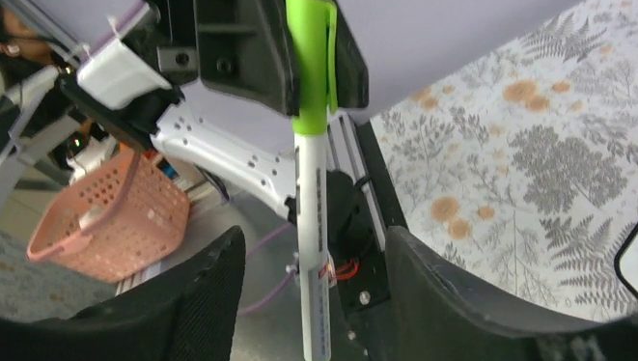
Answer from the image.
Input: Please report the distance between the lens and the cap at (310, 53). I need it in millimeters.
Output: Somewhere near 120mm.
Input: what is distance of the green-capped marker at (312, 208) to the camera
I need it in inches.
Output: I'd estimate 5in.
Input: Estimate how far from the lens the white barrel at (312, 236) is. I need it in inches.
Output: Roughly 5in from the viewpoint.
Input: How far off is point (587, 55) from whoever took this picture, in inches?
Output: Looks like 23in.
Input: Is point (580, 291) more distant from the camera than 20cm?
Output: yep
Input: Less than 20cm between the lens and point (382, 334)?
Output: nope
